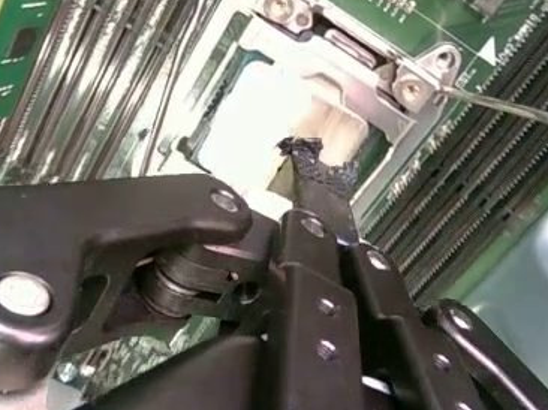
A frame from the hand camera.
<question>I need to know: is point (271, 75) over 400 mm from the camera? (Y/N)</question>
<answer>N</answer>
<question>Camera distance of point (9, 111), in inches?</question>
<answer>Around 7.2 in.</answer>
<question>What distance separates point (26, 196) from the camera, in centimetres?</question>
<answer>I'd estimate 8.4 cm.</answer>
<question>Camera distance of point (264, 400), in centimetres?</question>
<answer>The depth is 7.3 cm.</answer>
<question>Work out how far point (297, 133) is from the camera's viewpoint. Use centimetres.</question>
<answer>It's about 18.4 cm away.</answer>
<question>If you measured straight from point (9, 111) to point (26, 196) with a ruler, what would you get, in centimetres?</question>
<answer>Around 11.2 cm, point to point.</answer>
